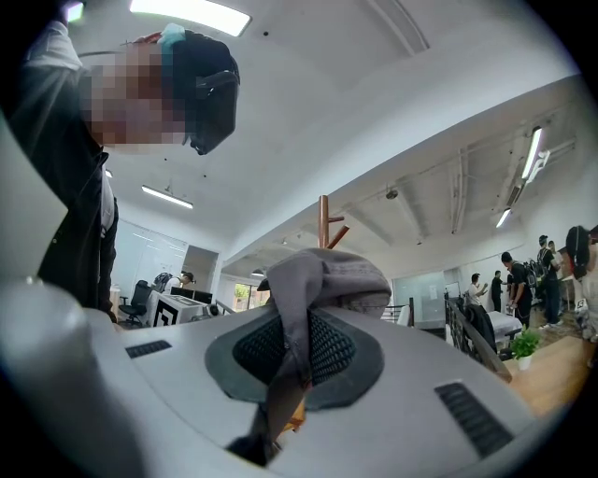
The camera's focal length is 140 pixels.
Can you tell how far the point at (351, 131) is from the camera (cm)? Roughly 115.8 centimetres
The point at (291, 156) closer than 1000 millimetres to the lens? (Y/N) N
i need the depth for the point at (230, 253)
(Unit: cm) Roughly 342.0 centimetres
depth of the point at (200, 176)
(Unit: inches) Roughly 111.6 inches
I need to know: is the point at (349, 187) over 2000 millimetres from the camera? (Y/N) N
